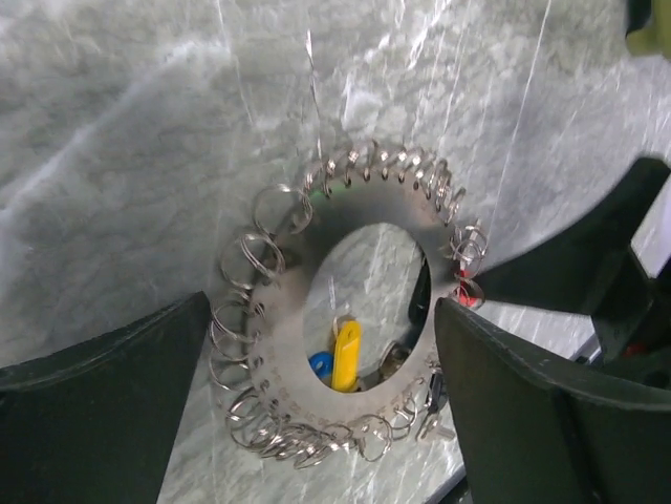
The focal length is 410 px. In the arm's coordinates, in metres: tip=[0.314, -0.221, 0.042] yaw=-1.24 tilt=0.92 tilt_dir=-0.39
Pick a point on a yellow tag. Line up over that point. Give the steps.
Yellow tag: pixel (348, 341)
Where the gripper would land: (272, 283)
Error right in the image ~ 0.040 m
Error up in the image ~ -0.038 m
Image right, in the arm's axes = (cos(yaw), sin(yaw)) = (cos(-1.24), sin(-1.24)) = (0.325, -0.946)
Image up, in the arm's axes = (-sin(yaw), cos(yaw)) = (0.946, 0.325)
Move = error right * image right + error up * image up = 0.040 * (0.325, -0.946) + (-0.038) * (0.946, 0.325) = (-0.023, -0.050) m
Goal = tip + move = (0.314, -0.221) + (-0.023, -0.050) = (0.291, -0.271) m
Distance to move = sqrt((-0.023)**2 + (-0.050)**2) = 0.055 m
Already lined up (within 0.02 m)? 0.055 >= 0.02, so no
